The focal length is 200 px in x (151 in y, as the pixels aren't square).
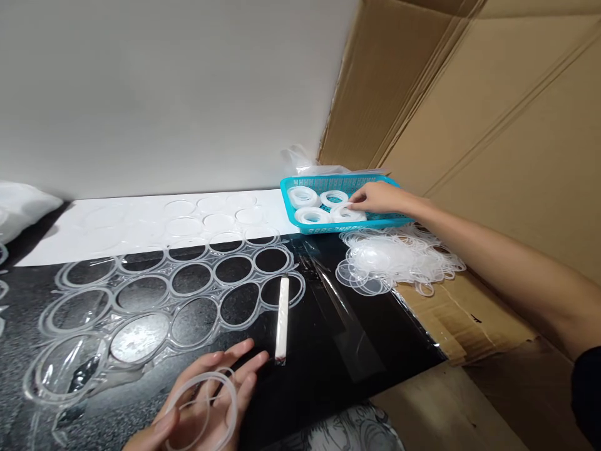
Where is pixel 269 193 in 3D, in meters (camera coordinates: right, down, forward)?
(-0.077, -0.106, 0.487)

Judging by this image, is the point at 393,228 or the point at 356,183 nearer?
the point at 393,228

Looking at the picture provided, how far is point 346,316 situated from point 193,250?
282 mm

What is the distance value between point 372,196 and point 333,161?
7.94 inches

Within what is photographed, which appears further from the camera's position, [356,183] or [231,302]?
[356,183]

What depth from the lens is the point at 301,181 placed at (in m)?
0.467

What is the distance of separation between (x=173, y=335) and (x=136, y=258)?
0.551 feet

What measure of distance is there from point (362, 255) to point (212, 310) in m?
0.258

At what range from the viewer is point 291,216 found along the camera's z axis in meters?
0.358

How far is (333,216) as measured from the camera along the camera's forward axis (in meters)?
0.405

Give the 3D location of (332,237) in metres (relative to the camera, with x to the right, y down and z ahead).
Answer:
(0.067, 0.031, 0.401)

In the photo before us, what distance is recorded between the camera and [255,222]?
41.0cm

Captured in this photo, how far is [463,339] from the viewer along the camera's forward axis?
27.3cm

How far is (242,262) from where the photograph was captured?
334 mm

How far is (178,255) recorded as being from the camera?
33.4 cm

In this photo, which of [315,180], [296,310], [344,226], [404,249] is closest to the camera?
[296,310]

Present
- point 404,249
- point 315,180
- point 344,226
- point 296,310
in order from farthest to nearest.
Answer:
1. point 315,180
2. point 344,226
3. point 404,249
4. point 296,310

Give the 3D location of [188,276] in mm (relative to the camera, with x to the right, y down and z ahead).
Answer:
(-171, 103, 308)

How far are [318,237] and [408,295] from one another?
200 mm

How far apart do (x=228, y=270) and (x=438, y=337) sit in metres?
0.333

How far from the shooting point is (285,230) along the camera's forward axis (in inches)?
15.81

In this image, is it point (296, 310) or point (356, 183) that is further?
point (356, 183)

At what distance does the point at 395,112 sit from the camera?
0.385m
